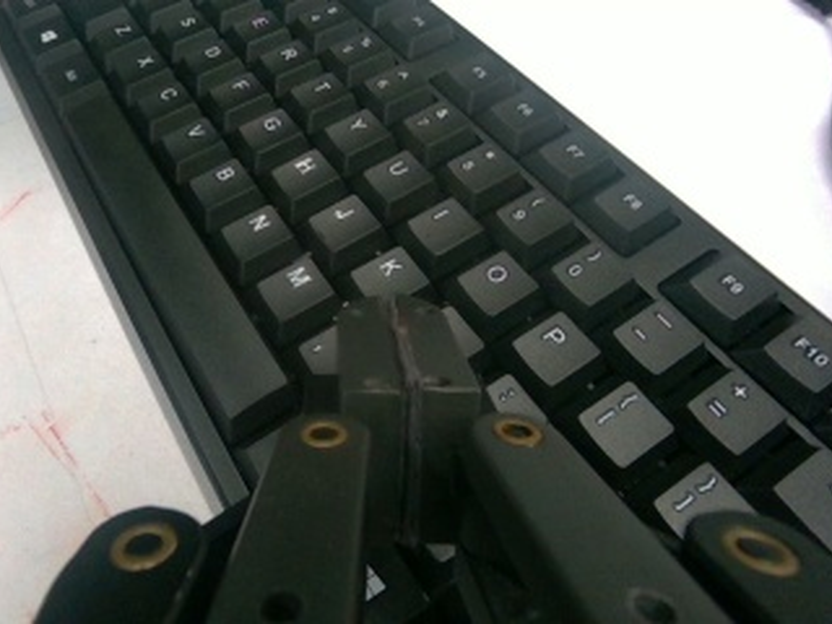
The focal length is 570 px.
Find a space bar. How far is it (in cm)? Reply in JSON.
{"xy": [237, 375], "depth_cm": 11.9}
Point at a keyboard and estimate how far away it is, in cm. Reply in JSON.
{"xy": [313, 159], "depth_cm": 14.6}
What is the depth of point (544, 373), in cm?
11.3
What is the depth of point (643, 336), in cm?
11.6
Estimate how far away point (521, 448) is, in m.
0.065
